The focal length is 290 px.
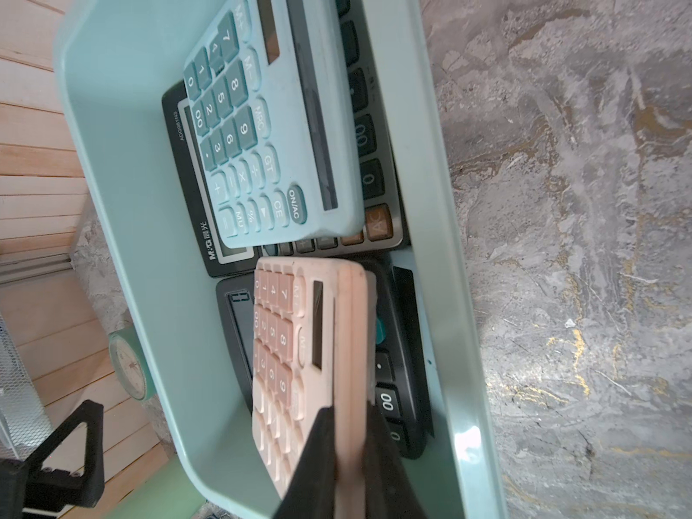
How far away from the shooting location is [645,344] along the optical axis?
0.597 feet

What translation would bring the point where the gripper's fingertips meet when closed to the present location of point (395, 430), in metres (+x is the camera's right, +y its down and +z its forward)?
(0.027, 0.046, 0.079)

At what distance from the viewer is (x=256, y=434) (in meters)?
0.17

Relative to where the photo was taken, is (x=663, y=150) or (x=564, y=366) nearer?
(x=663, y=150)

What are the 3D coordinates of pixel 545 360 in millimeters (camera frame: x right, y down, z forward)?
(148, 70, 214)

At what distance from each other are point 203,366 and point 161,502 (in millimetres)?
475

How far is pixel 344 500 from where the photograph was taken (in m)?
0.07

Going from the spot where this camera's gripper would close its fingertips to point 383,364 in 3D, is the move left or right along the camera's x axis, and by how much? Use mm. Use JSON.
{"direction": "right", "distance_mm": 19}

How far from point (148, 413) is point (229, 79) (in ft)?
2.37

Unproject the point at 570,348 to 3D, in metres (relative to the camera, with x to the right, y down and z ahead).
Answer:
(0.160, 0.059, 0.204)

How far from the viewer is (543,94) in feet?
0.58

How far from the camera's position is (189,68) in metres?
0.18

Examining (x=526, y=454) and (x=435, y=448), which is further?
(x=526, y=454)

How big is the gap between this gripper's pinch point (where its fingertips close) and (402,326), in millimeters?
71

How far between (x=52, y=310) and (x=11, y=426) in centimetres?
22.9

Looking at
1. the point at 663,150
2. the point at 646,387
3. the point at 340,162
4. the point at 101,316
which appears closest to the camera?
the point at 340,162

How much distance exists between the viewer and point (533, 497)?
24.3cm

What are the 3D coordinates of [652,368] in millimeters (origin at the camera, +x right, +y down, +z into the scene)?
(197, 65, 183)

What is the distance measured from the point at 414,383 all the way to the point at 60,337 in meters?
0.80

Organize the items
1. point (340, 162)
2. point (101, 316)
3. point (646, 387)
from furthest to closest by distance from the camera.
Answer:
point (101, 316), point (646, 387), point (340, 162)

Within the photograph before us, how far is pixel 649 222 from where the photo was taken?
167 mm

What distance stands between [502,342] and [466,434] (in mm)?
152

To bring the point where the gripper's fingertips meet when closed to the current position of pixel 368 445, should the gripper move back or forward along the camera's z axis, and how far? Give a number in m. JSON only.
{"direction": "back", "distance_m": 0.021}

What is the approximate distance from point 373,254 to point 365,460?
10.1 cm

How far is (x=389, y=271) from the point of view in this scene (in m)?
0.16

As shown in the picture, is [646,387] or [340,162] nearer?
[340,162]

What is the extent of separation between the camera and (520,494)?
0.814 ft
